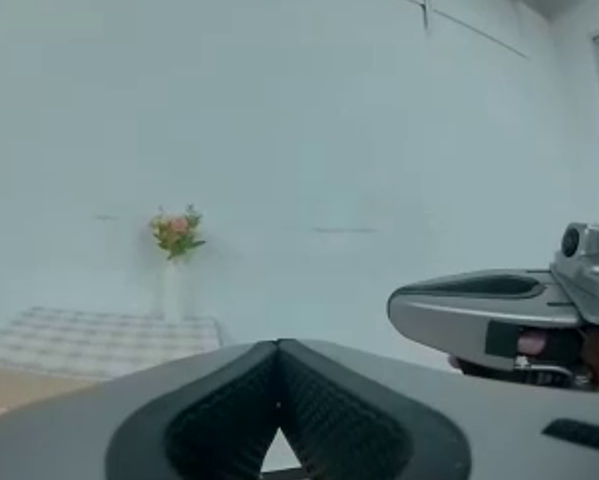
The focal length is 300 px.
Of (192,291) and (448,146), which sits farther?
(448,146)

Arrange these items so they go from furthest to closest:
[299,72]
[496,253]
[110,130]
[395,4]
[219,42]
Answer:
[496,253]
[395,4]
[299,72]
[219,42]
[110,130]

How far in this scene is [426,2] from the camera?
116.8 cm

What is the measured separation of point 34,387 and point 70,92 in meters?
0.84

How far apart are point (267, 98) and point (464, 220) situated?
103.0 cm

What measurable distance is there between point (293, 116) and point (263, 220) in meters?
0.38

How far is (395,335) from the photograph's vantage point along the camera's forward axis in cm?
123.8

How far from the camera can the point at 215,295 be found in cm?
95.8

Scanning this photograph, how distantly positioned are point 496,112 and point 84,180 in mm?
1877

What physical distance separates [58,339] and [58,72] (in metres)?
0.81

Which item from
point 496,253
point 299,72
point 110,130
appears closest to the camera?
point 110,130

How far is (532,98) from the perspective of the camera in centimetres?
150.3

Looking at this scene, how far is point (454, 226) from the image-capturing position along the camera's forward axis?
4.275 feet

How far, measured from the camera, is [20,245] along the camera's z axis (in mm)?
714

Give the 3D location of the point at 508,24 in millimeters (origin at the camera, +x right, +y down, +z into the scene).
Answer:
(1349, -1274, 1407)

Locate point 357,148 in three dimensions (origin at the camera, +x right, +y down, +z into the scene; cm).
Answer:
(22.1, -33.9, 108.9)

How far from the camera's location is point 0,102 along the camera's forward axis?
2.056ft

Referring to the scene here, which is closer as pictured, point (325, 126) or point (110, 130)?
point (110, 130)

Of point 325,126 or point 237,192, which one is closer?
point 237,192

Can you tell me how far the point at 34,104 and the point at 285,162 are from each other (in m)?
0.86

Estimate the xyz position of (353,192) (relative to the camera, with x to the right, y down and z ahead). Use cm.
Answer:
(20.1, -17.4, 110.0)

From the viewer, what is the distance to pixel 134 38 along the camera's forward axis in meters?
0.76

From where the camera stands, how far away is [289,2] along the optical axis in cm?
93.8
